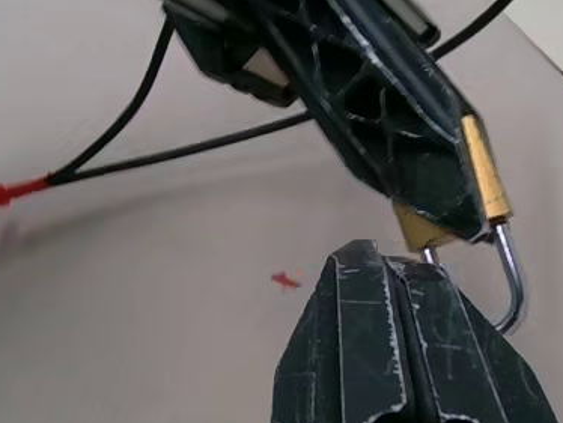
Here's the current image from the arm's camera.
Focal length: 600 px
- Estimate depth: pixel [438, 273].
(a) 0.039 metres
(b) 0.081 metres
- b
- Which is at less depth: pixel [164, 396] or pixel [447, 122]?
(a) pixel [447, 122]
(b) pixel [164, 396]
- a
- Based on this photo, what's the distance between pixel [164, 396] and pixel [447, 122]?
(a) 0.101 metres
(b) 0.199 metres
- b
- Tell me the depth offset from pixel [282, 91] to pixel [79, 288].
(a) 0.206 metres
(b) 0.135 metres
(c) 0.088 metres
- b
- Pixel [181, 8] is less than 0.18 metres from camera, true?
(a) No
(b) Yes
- b
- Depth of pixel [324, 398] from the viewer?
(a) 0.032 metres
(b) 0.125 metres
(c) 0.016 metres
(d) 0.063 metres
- d
